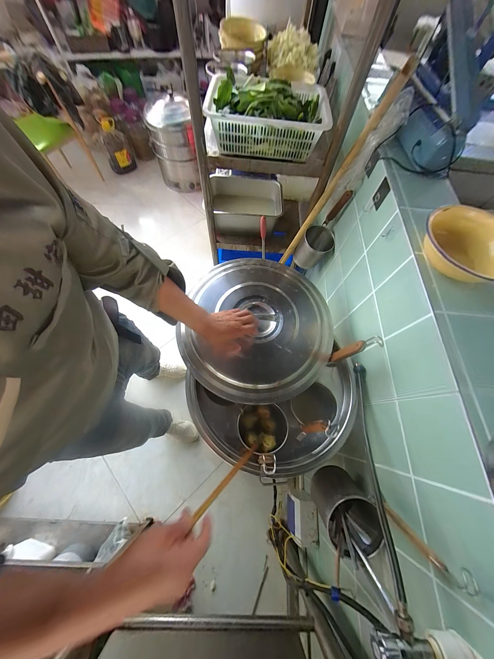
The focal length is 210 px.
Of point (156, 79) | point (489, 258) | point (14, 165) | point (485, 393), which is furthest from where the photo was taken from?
point (156, 79)

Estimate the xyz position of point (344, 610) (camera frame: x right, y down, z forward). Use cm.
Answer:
(28.1, 80.9, 60.4)

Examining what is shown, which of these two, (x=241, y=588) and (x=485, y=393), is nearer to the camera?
(x=485, y=393)

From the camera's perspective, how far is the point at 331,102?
90.7 centimetres

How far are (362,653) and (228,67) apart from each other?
174.4 cm

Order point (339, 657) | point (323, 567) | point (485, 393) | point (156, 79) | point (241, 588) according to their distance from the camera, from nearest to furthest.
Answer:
point (485, 393), point (339, 657), point (323, 567), point (241, 588), point (156, 79)

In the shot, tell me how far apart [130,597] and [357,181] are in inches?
39.97

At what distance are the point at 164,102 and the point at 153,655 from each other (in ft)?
7.970

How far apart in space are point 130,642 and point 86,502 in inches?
28.51

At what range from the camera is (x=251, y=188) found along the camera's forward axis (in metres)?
1.062

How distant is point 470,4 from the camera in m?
0.438

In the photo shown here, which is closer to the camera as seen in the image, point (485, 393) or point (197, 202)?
point (485, 393)

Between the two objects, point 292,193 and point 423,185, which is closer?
point 423,185

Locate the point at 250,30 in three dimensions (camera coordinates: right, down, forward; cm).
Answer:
(1.1, -100.8, 70.8)

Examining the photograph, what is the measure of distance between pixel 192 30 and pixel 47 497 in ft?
7.993

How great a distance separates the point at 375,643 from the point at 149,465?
116.1cm

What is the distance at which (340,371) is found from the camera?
2.084 ft

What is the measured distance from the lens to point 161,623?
55.8cm

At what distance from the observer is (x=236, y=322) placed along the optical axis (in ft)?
1.656

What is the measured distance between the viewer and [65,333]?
205 mm

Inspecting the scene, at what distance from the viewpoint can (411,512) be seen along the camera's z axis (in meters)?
0.410

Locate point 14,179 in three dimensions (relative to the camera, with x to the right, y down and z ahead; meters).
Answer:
(-0.169, -0.109, 0.152)

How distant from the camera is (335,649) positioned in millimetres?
513
